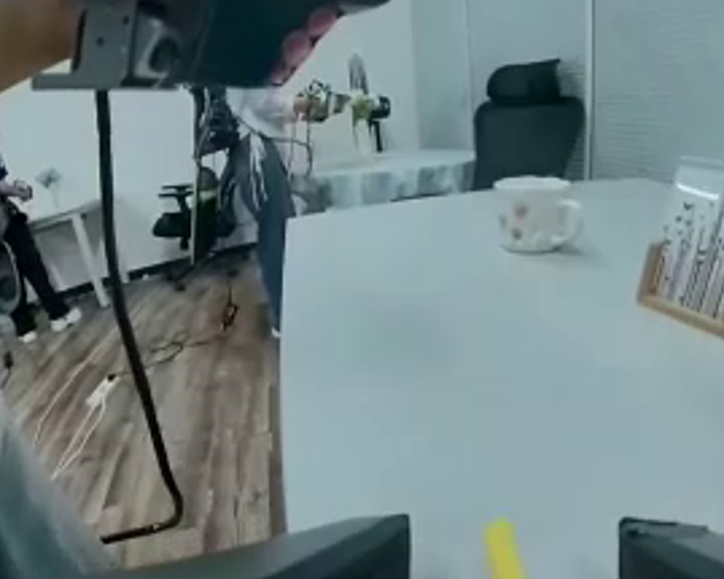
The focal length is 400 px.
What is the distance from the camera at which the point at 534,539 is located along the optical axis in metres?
0.149

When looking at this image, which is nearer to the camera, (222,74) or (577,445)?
(577,445)

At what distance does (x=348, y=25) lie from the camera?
3.208m

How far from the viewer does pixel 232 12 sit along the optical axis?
0.627 feet

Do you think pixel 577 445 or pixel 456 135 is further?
pixel 456 135

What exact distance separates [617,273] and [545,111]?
49.11 inches

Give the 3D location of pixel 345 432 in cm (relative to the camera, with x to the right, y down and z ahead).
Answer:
(-1.3, 8.8, 25.2)

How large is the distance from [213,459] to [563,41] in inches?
78.33

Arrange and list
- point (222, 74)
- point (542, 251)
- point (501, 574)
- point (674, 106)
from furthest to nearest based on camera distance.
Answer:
point (674, 106)
point (542, 251)
point (222, 74)
point (501, 574)

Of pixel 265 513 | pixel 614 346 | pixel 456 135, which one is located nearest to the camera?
pixel 614 346

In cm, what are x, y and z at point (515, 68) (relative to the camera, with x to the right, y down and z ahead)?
(56.4, -91.6, 147.1)

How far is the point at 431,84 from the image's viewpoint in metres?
2.910

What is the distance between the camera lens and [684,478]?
0.482ft

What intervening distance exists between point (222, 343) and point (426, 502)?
2207 millimetres

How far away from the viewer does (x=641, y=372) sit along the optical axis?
0.232 metres

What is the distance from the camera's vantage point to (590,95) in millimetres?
1221

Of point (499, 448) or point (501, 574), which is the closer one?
point (501, 574)

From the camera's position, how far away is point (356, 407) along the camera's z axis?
0.893ft

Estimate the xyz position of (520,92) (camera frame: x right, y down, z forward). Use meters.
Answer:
(0.586, -0.805, 1.464)

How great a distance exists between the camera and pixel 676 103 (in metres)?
0.850

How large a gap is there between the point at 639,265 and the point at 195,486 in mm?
1429

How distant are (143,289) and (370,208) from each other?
10.474 ft

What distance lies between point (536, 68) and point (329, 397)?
1.582 m
